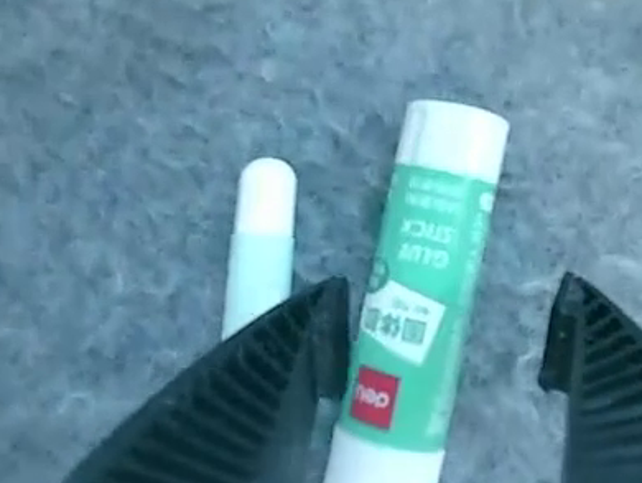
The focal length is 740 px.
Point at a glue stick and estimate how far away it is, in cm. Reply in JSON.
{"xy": [390, 436], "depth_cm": 12.7}
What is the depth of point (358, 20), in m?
0.153
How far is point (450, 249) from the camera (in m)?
0.130
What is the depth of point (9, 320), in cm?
15.2
